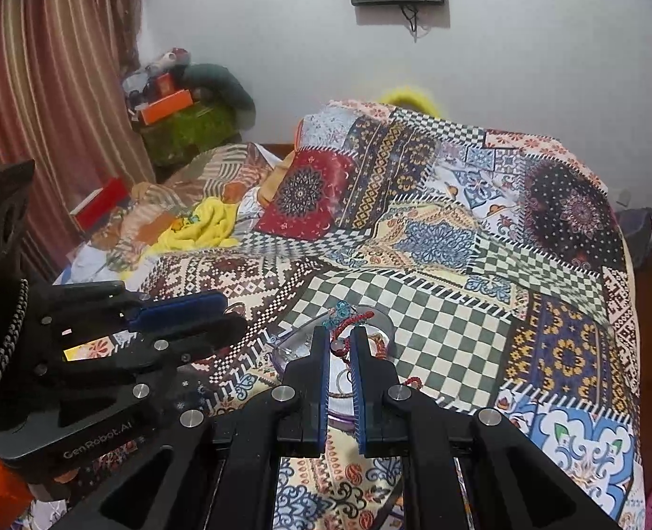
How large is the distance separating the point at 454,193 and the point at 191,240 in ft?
1.692

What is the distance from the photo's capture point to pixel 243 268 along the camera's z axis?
0.338 meters

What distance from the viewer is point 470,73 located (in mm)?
944

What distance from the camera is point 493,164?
54.9 centimetres

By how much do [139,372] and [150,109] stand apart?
1593mm

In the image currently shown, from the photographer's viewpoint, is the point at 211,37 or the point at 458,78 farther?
the point at 211,37

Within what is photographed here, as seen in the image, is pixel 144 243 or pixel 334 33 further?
pixel 334 33

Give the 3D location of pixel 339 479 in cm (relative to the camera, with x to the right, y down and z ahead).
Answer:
(0.8, 15.3, 16.7)

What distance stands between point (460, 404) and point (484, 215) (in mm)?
377

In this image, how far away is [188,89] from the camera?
3.986 ft

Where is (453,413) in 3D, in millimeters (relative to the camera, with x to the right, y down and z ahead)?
(36, 42, 69)

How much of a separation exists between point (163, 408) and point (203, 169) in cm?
113.3

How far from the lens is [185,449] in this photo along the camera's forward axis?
5.5cm

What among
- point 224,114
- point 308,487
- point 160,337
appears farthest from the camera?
point 224,114

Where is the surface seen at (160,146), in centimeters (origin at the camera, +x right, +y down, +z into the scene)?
(-97.1, -68.9, 141.3)

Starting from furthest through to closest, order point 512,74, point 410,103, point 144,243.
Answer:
point 410,103
point 512,74
point 144,243

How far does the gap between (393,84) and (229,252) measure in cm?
118.1

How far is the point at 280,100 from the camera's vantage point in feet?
4.754

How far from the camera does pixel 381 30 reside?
0.965m

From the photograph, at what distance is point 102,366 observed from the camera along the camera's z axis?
0.088 metres

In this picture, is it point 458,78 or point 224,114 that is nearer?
point 458,78

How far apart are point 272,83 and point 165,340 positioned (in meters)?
1.652

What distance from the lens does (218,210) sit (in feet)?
2.082
